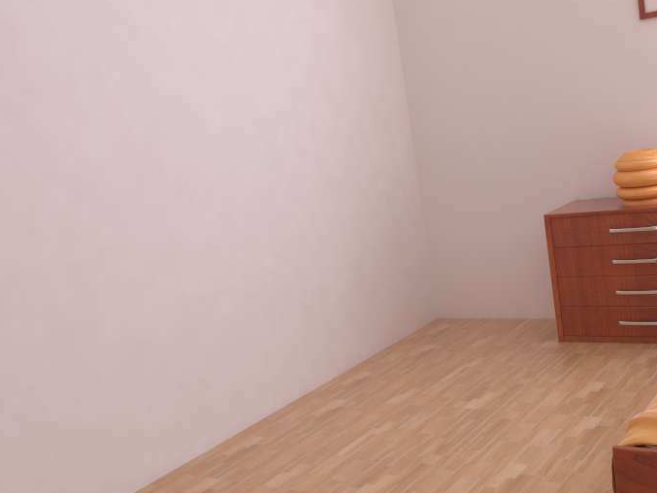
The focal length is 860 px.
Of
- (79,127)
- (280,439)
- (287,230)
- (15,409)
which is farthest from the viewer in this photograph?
(287,230)

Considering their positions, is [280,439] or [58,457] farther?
[280,439]

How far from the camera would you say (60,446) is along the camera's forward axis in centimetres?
287

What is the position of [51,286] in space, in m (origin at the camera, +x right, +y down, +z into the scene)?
(-0.91, 0.13, 2.88)

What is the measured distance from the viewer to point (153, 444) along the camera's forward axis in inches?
126

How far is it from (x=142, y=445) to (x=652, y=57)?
283 centimetres

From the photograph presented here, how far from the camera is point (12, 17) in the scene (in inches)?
111

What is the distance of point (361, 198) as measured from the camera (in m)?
4.35

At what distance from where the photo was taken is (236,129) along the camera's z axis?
363 centimetres

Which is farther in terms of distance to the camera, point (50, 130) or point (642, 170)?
point (642, 170)

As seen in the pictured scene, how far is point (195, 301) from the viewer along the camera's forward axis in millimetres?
3393

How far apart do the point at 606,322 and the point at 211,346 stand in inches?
71.5

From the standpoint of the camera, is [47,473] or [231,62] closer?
[47,473]

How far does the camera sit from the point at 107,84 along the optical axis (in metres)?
3.10

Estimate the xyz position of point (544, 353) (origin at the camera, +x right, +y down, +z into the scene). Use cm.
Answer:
(100, 50, 393)

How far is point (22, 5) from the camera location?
2843 millimetres

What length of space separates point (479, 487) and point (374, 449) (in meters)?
0.55

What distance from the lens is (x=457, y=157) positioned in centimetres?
465

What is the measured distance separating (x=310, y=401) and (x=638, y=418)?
73.2 inches

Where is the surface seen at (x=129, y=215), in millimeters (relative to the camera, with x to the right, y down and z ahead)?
(-717, -110, 3152)

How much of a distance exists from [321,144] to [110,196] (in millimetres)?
1295

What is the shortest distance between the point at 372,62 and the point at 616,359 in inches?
76.8

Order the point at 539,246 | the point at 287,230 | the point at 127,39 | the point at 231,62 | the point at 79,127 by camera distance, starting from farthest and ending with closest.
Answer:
the point at 539,246 > the point at 287,230 > the point at 231,62 > the point at 127,39 > the point at 79,127
